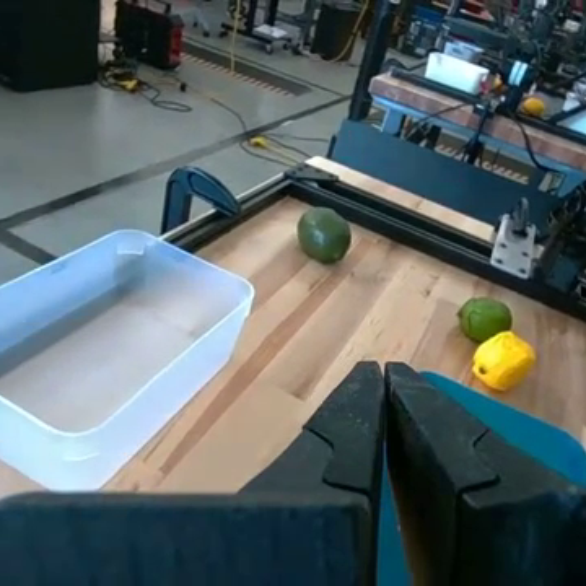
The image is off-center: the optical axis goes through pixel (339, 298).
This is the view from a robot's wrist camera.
(1) What are the camera-frame x, y, z coordinates of the green lime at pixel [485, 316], in centimetres? The axes are x right, y down, z forward.
Solution: (14.7, 1.9, 52.7)
